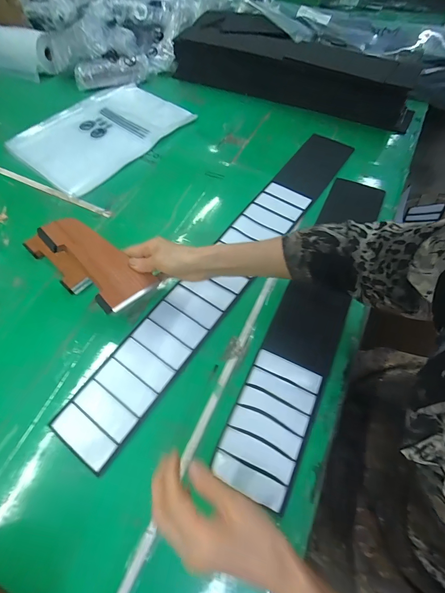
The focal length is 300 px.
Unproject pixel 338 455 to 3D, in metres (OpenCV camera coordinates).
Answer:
(0.177, 0.243, 0.465)

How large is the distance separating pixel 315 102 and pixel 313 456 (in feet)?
2.416

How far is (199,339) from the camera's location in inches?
17.16

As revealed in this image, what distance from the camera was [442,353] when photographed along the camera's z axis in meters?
0.281

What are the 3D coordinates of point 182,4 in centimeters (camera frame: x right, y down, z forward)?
(-11.1, -80.6, 78.5)

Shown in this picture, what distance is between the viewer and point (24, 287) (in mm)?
483

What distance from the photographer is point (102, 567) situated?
12.65 inches

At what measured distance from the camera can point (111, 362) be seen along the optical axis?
0.423 meters

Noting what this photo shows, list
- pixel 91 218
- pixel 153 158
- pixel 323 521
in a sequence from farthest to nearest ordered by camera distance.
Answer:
pixel 153 158 → pixel 91 218 → pixel 323 521

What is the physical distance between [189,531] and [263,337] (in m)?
0.255

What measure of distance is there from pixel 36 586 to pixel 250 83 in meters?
0.993

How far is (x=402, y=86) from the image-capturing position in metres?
0.601

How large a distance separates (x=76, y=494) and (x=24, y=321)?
26.1 centimetres

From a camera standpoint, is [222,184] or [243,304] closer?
[243,304]

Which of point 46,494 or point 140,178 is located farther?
point 140,178

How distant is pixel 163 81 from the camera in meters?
0.802

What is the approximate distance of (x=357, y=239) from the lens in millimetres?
342

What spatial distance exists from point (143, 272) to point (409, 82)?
675 millimetres

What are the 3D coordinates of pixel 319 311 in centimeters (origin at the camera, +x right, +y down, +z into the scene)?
(14.4, 2.1, 44.5)

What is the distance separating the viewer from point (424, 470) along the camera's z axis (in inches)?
9.67

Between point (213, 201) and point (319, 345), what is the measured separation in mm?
331

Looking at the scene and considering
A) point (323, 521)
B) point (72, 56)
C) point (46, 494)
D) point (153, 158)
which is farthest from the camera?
point (72, 56)

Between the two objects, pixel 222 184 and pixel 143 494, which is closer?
pixel 143 494
